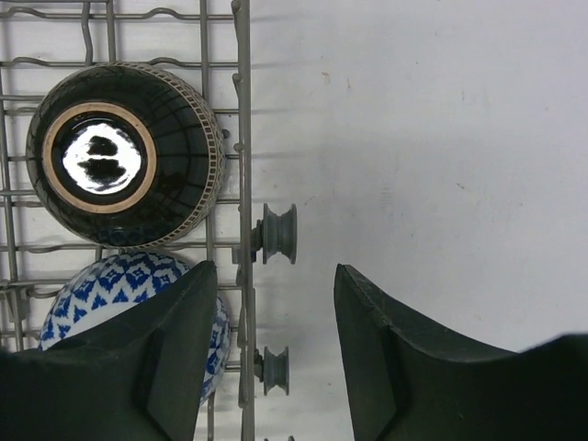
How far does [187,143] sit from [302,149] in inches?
3.39

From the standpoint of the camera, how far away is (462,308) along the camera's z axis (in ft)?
0.951

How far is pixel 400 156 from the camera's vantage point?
273 millimetres

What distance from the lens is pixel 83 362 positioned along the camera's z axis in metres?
0.048

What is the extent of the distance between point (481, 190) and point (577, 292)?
0.109 metres

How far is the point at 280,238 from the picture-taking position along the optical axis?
193mm

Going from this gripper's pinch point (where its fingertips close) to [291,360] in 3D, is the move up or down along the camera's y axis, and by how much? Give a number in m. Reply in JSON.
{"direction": "down", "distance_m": 0.081}

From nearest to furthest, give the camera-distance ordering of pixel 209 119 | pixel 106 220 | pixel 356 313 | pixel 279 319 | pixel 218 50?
pixel 356 313 < pixel 106 220 < pixel 209 119 < pixel 218 50 < pixel 279 319

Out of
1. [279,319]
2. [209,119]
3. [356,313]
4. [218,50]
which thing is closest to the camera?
[356,313]

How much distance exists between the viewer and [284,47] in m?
0.257

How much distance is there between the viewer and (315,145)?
10.48 inches

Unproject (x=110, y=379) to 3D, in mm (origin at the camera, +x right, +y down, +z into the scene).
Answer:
(-26, 22, 55)

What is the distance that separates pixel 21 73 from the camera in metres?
0.240

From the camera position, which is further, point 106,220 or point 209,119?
point 209,119

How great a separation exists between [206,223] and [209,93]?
0.084 meters

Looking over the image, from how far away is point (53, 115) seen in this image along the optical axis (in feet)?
0.610

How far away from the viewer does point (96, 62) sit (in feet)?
0.801

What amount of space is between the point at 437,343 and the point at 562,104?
28.1 centimetres

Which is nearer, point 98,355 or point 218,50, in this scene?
point 98,355

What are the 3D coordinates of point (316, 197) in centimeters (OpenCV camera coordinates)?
(1.5, -1.5, 27.0)

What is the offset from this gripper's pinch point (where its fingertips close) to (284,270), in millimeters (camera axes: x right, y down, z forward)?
(1, 16, 124)

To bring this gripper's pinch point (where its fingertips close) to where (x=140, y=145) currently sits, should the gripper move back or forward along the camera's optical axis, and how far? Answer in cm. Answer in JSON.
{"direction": "forward", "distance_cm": 3.9}

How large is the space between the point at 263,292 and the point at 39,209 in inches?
6.11

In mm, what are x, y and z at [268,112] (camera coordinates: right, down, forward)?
(-17, -71, 260)

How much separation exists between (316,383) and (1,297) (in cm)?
22.0

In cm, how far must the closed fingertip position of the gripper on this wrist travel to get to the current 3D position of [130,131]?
10.0

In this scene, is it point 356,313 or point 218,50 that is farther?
point 218,50
